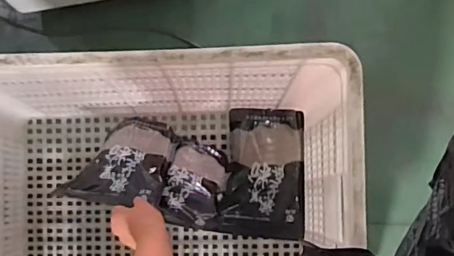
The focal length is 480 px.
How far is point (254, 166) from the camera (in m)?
0.901
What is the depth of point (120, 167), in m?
0.844
